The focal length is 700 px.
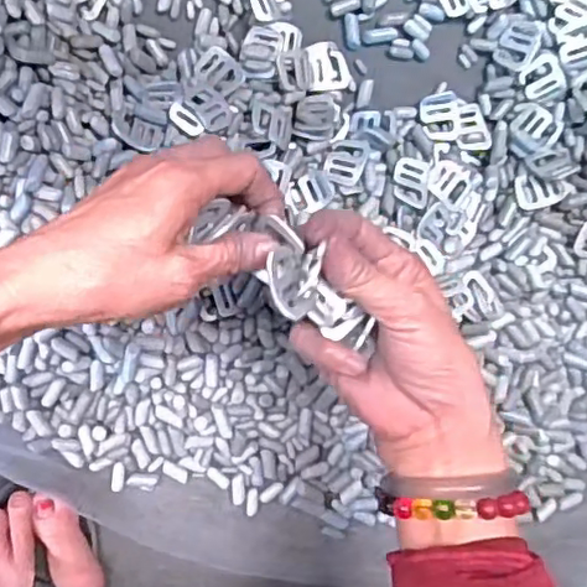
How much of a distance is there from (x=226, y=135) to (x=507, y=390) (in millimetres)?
253

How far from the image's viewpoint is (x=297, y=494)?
0.50 m

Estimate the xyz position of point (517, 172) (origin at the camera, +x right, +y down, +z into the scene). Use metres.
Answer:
(0.156, -0.086, 0.512)

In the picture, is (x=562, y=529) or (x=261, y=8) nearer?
(x=261, y=8)

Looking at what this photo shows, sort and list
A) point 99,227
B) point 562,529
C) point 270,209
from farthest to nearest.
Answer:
1. point 562,529
2. point 270,209
3. point 99,227

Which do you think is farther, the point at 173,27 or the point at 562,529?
the point at 562,529

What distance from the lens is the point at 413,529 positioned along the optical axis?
34.6 centimetres

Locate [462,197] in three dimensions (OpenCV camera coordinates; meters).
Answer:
(0.116, -0.067, 0.502)

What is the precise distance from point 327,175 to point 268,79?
74 mm

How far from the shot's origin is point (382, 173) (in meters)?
0.48

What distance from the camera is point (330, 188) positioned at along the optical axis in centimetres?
46.6

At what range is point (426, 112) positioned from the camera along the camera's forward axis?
49.5 cm

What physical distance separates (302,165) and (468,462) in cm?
22.3

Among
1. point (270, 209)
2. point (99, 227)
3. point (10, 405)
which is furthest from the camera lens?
point (10, 405)

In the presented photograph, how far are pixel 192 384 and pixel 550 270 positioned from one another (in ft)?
0.85

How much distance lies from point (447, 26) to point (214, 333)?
267mm

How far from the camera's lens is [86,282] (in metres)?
0.27

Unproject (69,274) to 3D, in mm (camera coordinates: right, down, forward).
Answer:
(-86, -7, 263)

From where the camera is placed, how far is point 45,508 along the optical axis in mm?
440

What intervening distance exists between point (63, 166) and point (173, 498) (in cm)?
23.2

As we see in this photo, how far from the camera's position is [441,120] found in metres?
0.49

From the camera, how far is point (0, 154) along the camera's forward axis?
0.40 m
